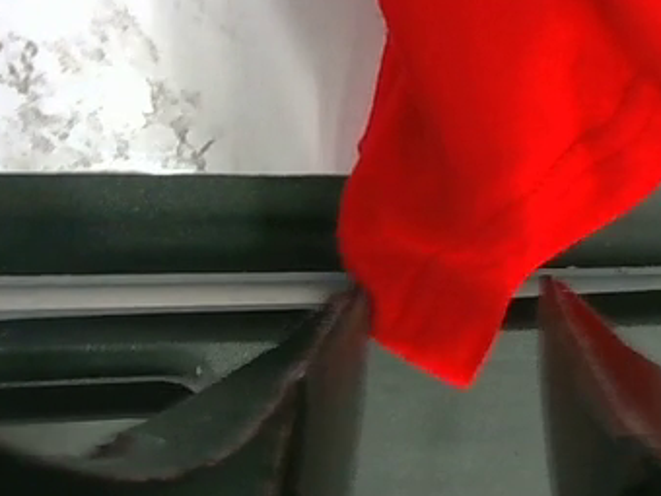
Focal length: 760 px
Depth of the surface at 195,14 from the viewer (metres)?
The surface at 195,14 is at a depth of 0.120 m.

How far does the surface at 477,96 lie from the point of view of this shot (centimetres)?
The range from the camera to the surface at 477,96 is 10.6 cm.

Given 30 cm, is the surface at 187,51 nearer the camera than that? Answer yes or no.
Yes

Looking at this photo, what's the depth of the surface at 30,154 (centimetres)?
Measured from the camera, the surface at 30,154 is 13.1 cm away.

